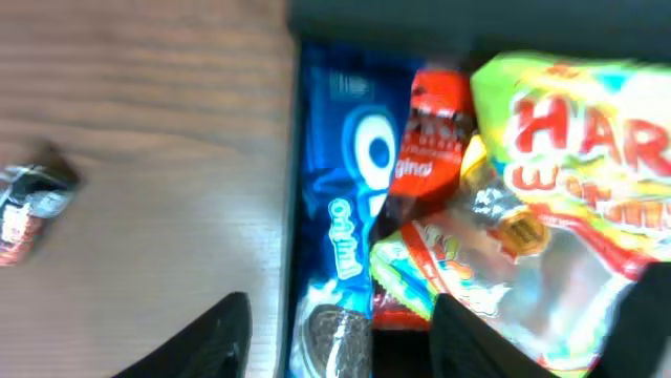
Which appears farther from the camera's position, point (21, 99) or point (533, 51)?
point (21, 99)

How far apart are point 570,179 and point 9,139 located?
0.300 m

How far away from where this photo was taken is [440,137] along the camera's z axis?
0.576ft

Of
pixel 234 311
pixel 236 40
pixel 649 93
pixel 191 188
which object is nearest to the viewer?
pixel 234 311

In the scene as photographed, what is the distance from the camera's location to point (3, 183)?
0.697 ft

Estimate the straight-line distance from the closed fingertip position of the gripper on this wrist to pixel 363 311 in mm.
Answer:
51

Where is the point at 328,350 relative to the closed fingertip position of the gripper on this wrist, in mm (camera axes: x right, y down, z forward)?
(-3, 32, 44)

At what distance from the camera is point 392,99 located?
14.4 cm

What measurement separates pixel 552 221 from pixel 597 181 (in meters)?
0.027

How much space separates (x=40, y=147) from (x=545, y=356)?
30.2 centimetres

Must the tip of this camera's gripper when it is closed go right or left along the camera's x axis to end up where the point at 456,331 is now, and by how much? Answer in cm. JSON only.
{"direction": "right", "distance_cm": 2.6}

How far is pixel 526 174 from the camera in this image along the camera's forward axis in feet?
0.449

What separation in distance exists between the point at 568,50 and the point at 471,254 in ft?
0.293

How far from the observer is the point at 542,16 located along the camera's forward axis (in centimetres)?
12.7

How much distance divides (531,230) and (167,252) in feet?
0.722

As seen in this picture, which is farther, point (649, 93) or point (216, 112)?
point (216, 112)

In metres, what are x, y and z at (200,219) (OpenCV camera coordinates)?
(-0.091, 0.020, 0.225)

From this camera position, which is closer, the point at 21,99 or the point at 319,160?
the point at 319,160

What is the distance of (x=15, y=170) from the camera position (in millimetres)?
212

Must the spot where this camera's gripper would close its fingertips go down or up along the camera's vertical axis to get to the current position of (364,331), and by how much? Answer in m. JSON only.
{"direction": "down", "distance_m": 0.026}

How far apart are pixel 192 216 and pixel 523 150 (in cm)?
19.5

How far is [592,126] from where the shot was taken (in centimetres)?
12.0

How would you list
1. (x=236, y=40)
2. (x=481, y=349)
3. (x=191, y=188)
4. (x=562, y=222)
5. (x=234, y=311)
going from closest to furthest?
(x=481, y=349)
(x=234, y=311)
(x=562, y=222)
(x=236, y=40)
(x=191, y=188)

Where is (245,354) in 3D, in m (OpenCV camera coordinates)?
(-0.025, 0.046, 0.094)

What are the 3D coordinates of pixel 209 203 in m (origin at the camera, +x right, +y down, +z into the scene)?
(-0.084, 0.009, 0.222)

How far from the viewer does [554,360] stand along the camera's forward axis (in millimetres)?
158

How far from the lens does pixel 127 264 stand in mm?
232
